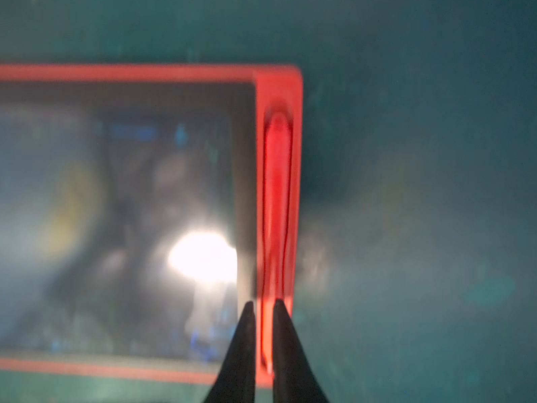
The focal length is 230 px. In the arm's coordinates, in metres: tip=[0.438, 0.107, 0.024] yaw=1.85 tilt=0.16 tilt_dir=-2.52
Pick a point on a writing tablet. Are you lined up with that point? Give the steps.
Writing tablet: at (103, 73)
Spot straight below the gripper: (270, 307)
Gap right in the image ≈ -0.060 m
Gap up in the image ≈ 0.089 m
Image right, in the arm's axes = (cos(yaw), sin(yaw)) = (cos(1.85), sin(1.85)) = (-0.276, 0.961)
Image up, in the arm's axes = (-sin(yaw), cos(yaw)) = (-0.961, -0.276)
Move = gap right × image right + gap up × image up = -0.060 × (-0.276, 0.961) + 0.089 × (-0.961, -0.276) = (-0.069, -0.082) m
Target = tip + move = (0.438, 0.107) + (-0.069, -0.082) = (0.369, 0.025) m
Length of the move = √((-0.069)² + (-0.082)²) = 0.107 m
Lined up (within 0.02 m)? 0.107 ≥ 0.02, so no
